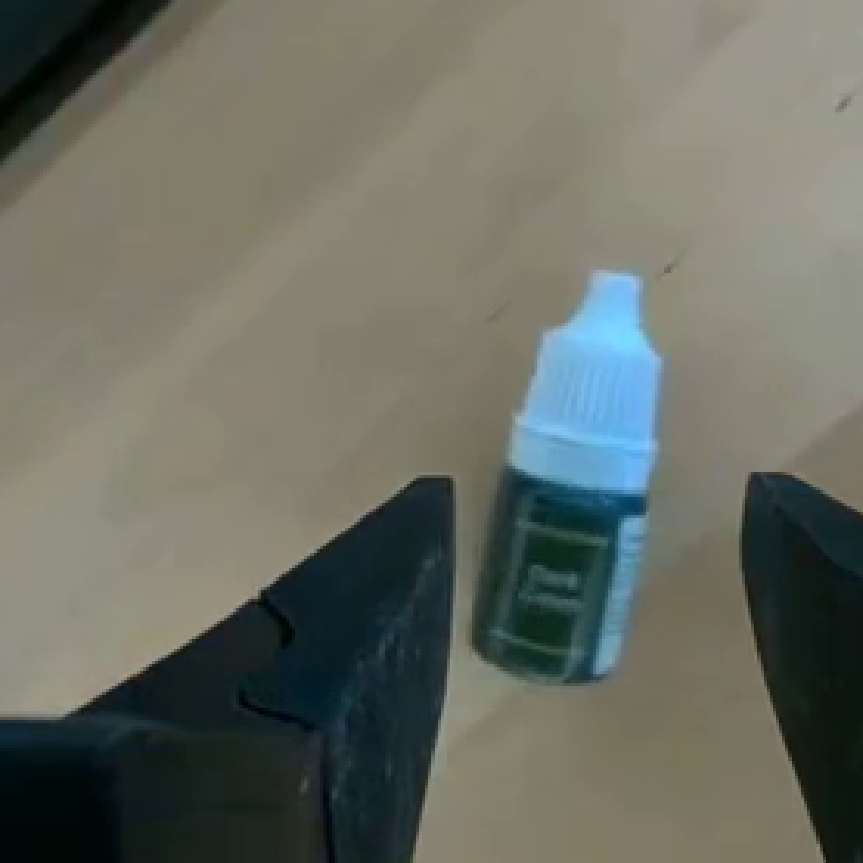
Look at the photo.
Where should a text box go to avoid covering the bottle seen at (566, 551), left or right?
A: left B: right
A
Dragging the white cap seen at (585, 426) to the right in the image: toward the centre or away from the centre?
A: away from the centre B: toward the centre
A
